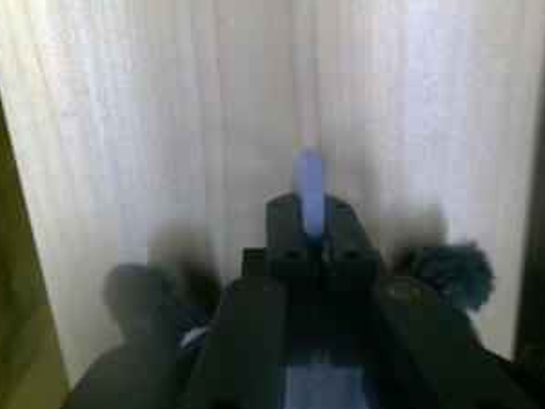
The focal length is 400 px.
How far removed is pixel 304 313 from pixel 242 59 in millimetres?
63

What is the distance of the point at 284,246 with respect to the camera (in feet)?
0.25

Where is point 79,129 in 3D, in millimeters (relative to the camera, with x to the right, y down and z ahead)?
(-54, -21, 109)

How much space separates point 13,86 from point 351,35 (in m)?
0.09

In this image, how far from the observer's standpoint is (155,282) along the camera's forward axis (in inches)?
4.41

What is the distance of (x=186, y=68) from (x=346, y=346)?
76 millimetres

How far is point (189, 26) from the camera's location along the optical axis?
0.10m

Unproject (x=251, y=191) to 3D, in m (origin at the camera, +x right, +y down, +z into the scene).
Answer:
(-0.006, -0.003, 0.109)

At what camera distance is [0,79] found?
10.7 cm

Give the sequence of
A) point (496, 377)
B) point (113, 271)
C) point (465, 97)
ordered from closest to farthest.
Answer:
point (496, 377) < point (465, 97) < point (113, 271)

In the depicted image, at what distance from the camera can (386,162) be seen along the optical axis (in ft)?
0.33

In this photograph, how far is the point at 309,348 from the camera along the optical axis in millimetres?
78

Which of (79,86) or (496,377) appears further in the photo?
(79,86)

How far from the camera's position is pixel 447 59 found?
0.304ft

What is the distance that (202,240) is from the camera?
11.5 cm

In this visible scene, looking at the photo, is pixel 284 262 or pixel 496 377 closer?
pixel 496 377

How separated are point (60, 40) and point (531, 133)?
0.12 meters

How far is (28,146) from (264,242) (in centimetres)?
7.3

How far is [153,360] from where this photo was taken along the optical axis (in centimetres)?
6.0

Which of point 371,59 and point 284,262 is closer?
point 284,262

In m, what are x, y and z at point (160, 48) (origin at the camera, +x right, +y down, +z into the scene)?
(-0.029, -0.040, 0.100)

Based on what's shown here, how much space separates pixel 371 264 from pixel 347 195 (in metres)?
0.04

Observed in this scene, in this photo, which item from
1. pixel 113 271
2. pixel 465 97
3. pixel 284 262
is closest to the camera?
pixel 284 262
